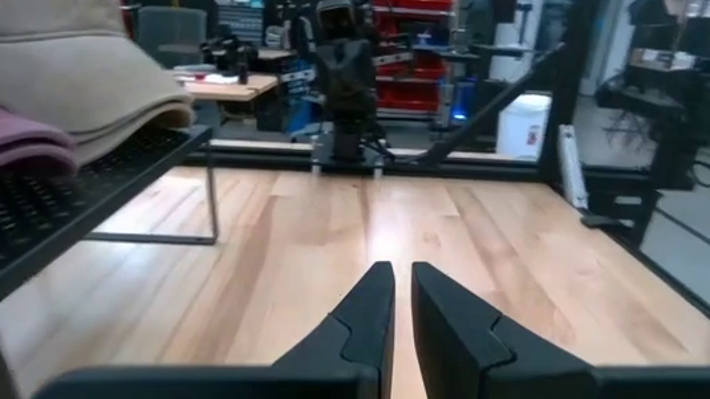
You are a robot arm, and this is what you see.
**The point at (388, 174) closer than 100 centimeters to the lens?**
yes

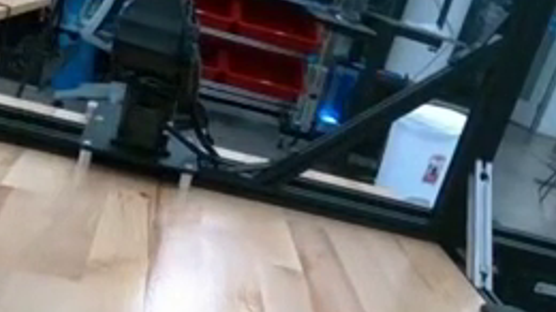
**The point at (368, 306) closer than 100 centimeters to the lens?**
yes

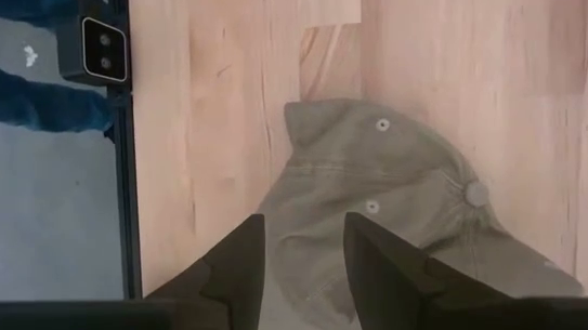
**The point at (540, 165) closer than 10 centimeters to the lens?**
no

